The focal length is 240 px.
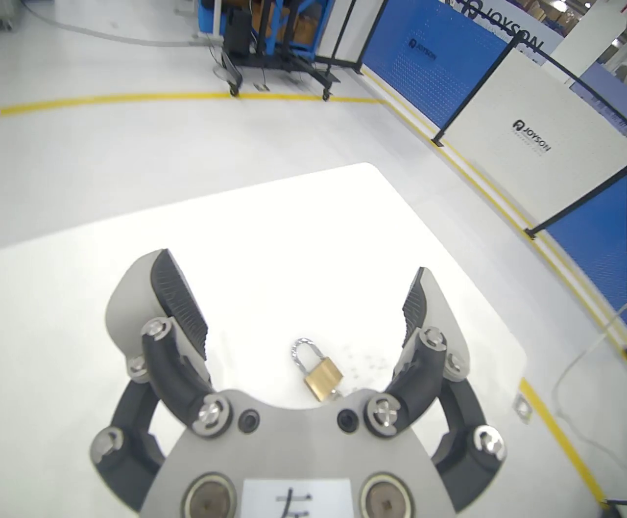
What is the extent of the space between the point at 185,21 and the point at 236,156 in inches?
78.33

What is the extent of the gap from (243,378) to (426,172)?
259.1 cm

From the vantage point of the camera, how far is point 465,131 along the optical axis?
97.79 inches

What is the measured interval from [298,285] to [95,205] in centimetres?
118.6

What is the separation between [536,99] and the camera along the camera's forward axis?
1911mm

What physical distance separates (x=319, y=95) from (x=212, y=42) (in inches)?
44.54

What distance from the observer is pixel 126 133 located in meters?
1.254

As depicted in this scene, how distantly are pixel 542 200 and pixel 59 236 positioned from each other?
3.367 m

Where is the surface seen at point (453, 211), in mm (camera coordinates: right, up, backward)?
(1357, 438, -2093)

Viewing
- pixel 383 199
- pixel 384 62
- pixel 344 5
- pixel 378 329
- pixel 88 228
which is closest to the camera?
pixel 88 228

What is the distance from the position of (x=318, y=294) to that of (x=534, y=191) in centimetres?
306.2

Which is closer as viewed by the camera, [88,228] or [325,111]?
[88,228]

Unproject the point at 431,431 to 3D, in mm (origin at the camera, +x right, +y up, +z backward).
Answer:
(184, -249, -324)

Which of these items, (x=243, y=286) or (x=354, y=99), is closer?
(x=243, y=286)

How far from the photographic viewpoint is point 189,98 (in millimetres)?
1578

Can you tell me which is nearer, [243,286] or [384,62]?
[243,286]

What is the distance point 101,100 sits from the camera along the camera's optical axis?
1302mm

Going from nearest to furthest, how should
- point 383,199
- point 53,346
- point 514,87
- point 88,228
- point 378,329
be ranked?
point 53,346, point 88,228, point 378,329, point 383,199, point 514,87

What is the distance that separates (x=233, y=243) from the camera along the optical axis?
0.351 metres

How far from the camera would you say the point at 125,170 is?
1147mm

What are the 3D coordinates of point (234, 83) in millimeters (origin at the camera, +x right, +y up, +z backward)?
(-564, 1408, -1816)

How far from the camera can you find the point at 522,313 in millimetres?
1702

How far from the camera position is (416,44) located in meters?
2.436
